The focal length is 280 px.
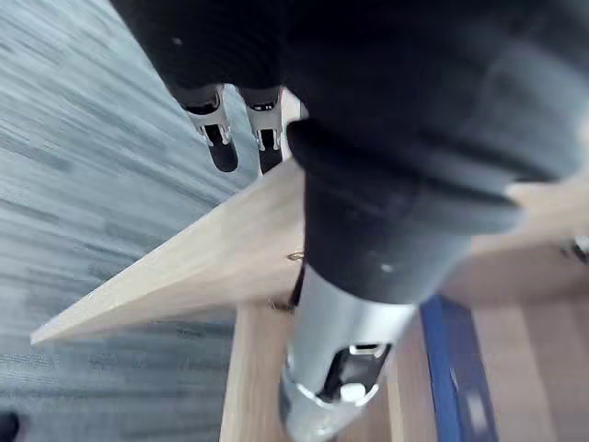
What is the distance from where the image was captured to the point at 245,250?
12.5 cm

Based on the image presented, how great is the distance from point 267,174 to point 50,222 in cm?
66.1

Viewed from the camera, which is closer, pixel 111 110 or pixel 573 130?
pixel 573 130

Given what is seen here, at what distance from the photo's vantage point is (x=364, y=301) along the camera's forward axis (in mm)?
60

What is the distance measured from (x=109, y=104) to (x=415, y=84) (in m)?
0.922

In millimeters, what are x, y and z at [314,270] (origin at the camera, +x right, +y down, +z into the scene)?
(3, 10, 69)

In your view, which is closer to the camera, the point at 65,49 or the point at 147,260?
the point at 147,260

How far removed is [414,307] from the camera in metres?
0.061

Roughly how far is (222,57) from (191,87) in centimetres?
1.8

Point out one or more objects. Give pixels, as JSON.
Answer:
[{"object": "blue folder", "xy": [456, 369]}]

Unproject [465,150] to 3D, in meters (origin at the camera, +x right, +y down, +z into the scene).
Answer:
(0.025, -0.012, 0.043)

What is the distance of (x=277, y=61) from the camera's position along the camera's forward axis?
69 millimetres

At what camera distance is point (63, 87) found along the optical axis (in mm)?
664

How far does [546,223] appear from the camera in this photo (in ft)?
0.516

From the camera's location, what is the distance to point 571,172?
4.5cm

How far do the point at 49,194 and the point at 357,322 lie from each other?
0.737m

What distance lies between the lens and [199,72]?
0.075 meters
